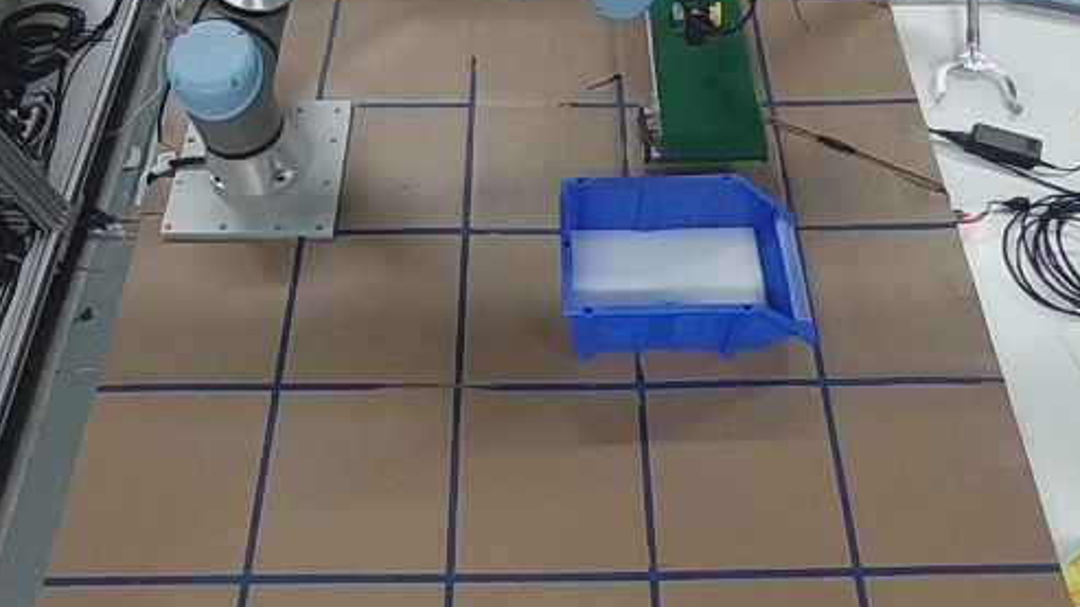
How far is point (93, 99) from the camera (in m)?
2.17
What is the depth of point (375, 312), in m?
1.12
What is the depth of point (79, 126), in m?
2.12
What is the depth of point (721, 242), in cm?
112.9
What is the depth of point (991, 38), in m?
1.46
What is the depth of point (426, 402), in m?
1.05
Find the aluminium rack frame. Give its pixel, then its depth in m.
(5, 73), 2.160 m
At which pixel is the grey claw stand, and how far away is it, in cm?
(973, 60), 141.9 cm
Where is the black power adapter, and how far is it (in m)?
(991, 141), 1.329 m
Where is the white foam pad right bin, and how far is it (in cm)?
(625, 266), 111.6 cm
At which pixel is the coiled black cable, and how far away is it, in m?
(1072, 253), 1.231 m
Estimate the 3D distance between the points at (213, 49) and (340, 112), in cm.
26.7
